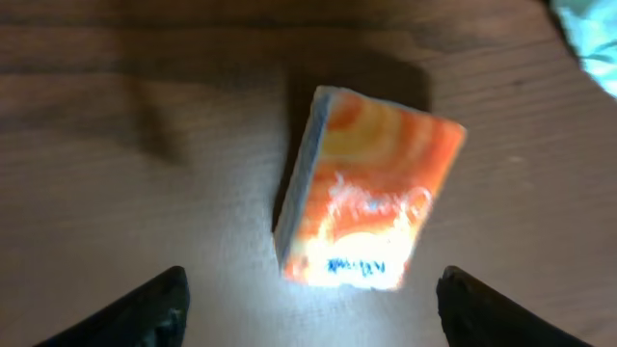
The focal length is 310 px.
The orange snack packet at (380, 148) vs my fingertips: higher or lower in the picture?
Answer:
In the picture, the orange snack packet at (380, 148) appears higher than the fingertips.
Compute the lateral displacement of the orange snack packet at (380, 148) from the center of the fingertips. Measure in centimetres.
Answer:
Just about 2.3 centimetres right.
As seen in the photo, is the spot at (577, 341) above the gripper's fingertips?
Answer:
No.
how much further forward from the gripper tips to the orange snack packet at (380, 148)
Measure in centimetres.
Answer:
2.3 centimetres.
